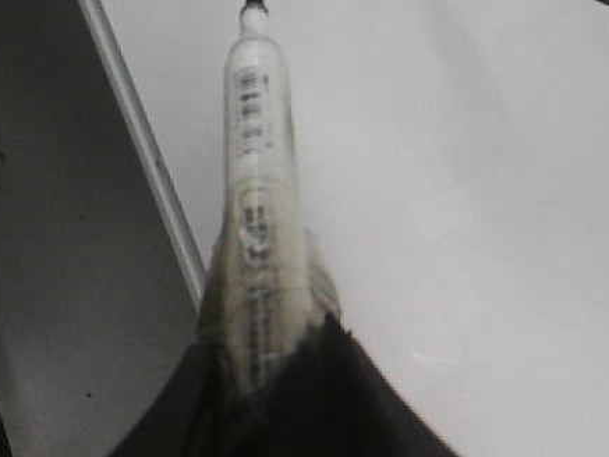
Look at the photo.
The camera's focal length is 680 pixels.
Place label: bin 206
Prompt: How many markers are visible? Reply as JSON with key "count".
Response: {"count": 1}

Prompt: How far back from the lens is the marker near x=258, y=153 in metres?
Response: Looking through the camera, the marker near x=258, y=153 is about 0.138 m away.

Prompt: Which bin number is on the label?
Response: Bin 206

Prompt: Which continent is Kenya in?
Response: Kenya is in Africa.

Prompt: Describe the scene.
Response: A white marker with dark printing and a dark tip points toward the top of the photo, with dark gripper parts around its lower end. Behind it is a smooth, pale surface with a light metallic strip along its left edge. A darker grey area lies to the left of the strip.

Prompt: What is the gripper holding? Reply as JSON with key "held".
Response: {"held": "white marker with a dark tip"}

